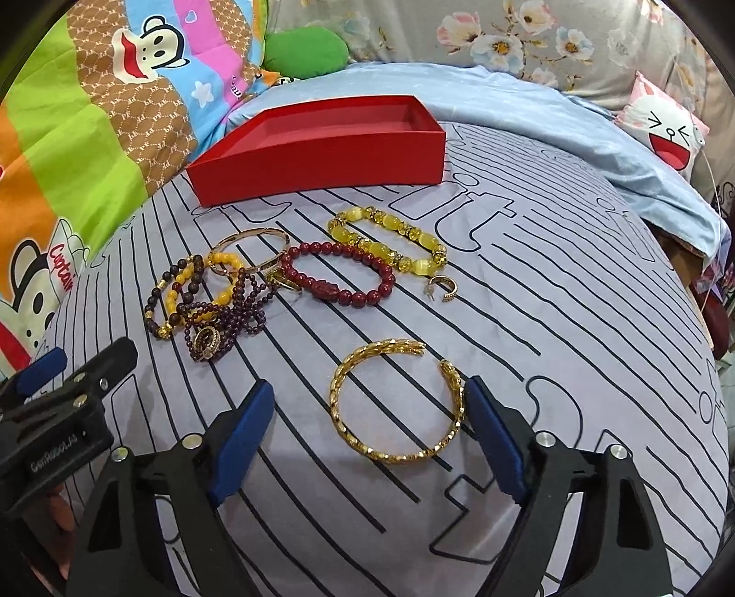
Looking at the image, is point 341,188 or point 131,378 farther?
point 341,188

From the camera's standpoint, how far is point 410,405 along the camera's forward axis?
0.393ft

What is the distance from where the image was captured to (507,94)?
51.9 cm

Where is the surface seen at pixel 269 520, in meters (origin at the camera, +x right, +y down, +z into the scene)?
(-0.041, 0.087, 0.088)

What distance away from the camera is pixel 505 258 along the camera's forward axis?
172 millimetres

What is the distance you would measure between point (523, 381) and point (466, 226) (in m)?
0.121

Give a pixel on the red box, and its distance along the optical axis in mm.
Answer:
(321,146), 203 mm

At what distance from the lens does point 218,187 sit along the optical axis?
8.97 inches

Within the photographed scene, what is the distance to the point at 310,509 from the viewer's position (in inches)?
3.63

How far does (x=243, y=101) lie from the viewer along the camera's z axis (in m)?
0.492

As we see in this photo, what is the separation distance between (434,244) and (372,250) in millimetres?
41

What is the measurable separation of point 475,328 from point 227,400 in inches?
5.21

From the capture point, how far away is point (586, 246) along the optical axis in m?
0.177

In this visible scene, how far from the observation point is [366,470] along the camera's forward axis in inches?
4.06

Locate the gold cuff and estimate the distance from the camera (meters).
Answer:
(397, 403), 0.121 meters

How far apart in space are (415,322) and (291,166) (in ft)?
0.569

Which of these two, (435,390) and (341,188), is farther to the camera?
(341,188)

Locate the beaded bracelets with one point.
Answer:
[294, 271]

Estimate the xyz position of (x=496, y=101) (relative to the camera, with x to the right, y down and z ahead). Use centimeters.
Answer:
(25.7, -41.9, 41.8)

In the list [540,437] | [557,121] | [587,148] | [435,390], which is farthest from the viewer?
[557,121]
